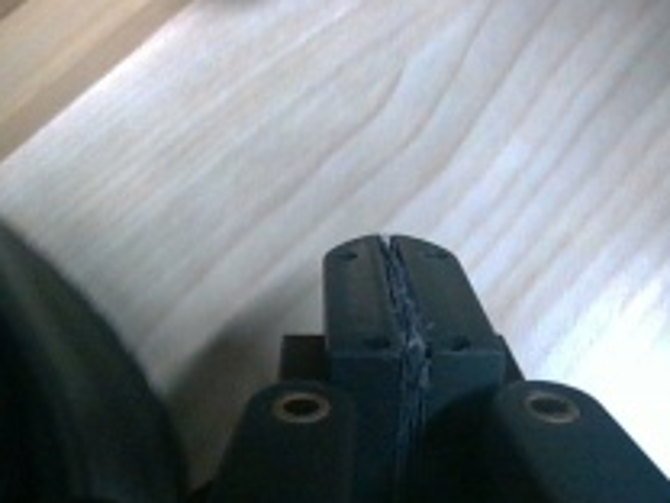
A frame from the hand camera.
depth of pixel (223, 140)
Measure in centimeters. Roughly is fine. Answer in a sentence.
Pixel (223, 140) sits 15 centimetres from the camera.

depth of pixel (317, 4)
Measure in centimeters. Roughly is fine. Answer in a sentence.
Pixel (317, 4) sits 16 centimetres from the camera.

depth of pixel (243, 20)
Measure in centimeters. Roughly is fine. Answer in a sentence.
Pixel (243, 20) sits 16 centimetres from the camera.

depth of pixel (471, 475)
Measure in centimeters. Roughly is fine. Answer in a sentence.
Pixel (471, 475) sits 8 centimetres from the camera.

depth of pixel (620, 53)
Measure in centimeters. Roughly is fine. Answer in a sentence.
Pixel (620, 53) sits 15 centimetres from the camera.

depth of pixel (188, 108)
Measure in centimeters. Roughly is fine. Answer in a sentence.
Pixel (188, 108) sits 15 centimetres from the camera.

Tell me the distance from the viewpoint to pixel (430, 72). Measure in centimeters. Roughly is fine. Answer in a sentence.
Seen from the camera, pixel (430, 72) lies at a depth of 15 centimetres.

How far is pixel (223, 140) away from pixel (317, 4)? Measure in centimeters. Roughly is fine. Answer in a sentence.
The real-world distance between pixel (223, 140) and pixel (317, 4) is approximately 4 centimetres.

